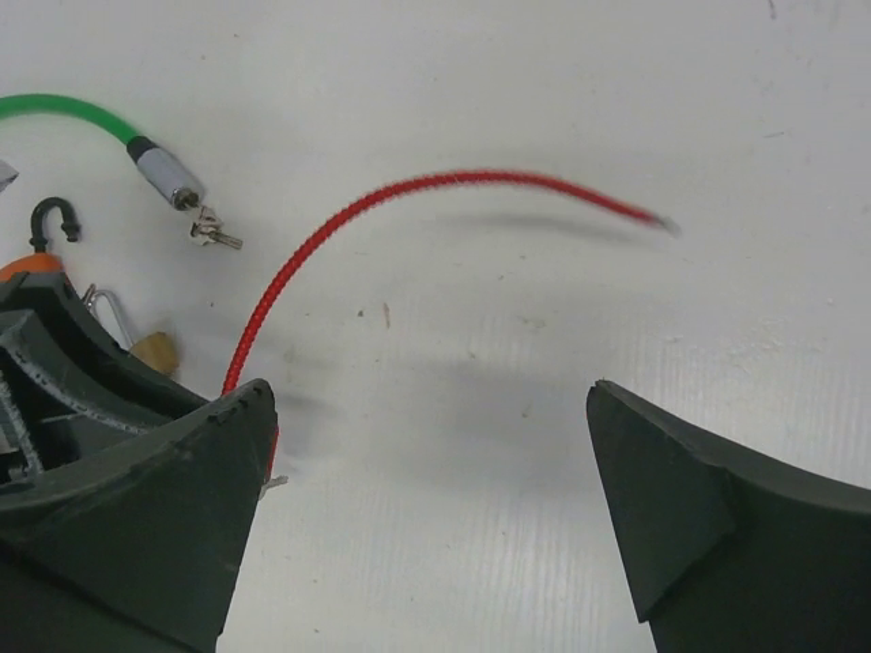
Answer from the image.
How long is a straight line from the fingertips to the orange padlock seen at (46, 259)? roughly 34.3 centimeters
